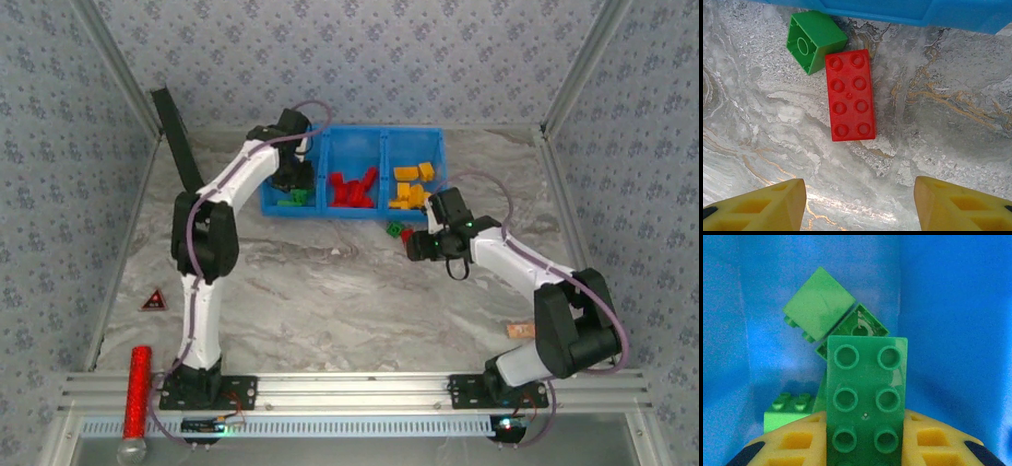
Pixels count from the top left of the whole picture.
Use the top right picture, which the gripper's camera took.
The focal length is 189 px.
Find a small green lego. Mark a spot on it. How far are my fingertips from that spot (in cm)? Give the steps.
Where the fingertips would meet: at (860, 187), depth ~ 9.3 cm
Small green lego: at (815, 41), depth ~ 12.5 cm
Ahead = object depth - fingertip depth = 12.5 - 9.3 = 3.2 cm
Right of the fingertips ~ -3.0 cm
Down from the fingertips ~ -8.5 cm
Total distance = sqrt(ahead**2 + right**2 + down**2) = sqrt(3.2**2 + (-3.0)**2 + (-8.5)**2) = 9.6 cm
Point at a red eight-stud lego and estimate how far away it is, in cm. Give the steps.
Location: (849, 101)
Edges: (846, 51), (854, 140)
Size in the image = sqrt((854 - 846)**2 + (140 - 51)**2) = 89 px
Physical size ~ 6.3 cm
Depth = focal length * physical size / size in the image = 189 * 6.3 / 89 = 13.4 cm
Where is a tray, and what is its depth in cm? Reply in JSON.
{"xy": [896, 12], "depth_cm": 11.2}
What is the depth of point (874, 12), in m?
0.12
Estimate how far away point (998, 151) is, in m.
0.13
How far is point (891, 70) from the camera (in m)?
0.15
